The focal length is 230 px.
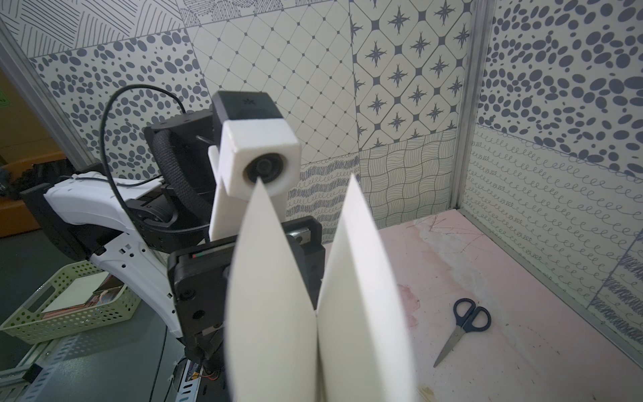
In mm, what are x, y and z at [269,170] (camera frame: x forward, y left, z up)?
(104, 23, 11)

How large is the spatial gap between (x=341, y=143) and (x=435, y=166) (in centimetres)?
34.2

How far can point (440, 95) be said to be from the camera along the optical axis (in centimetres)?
64.2

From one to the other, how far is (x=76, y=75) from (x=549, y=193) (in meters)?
1.069

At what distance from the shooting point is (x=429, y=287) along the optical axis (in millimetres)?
561

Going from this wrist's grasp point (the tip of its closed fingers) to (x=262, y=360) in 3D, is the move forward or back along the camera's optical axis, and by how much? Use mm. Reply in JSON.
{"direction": "back", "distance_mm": 42}

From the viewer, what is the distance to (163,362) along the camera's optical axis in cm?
51.9

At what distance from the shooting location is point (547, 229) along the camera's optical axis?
0.522m

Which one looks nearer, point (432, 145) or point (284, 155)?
point (284, 155)

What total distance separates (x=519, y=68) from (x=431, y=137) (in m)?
0.238

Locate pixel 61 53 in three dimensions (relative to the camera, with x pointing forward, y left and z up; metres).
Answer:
(0.467, 0.535, 0.277)

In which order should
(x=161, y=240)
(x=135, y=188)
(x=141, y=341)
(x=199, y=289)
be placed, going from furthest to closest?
(x=141, y=341), (x=135, y=188), (x=161, y=240), (x=199, y=289)

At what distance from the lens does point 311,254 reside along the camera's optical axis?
6.75 inches

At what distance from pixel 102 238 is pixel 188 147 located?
32.1 cm

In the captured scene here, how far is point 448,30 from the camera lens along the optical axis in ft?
1.865

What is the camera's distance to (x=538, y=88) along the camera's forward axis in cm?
47.8

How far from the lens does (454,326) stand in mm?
479

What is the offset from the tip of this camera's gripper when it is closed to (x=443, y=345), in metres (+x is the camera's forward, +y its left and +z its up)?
(0.359, -0.252, -0.231)

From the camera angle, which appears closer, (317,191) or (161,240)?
(161,240)

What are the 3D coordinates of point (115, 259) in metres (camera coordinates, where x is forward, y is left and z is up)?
(0.360, 0.326, -0.095)

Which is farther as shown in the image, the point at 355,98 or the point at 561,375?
the point at 355,98

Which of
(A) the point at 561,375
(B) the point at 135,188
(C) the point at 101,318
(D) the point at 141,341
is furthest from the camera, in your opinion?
(C) the point at 101,318

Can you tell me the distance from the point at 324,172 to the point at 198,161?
20.54 inches

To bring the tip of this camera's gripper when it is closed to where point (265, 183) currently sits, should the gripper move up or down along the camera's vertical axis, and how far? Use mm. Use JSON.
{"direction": "up", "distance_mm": 57}

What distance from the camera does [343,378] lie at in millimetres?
61

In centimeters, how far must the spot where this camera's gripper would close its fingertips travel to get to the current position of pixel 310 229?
7.9

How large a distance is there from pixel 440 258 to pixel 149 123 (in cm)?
82.3
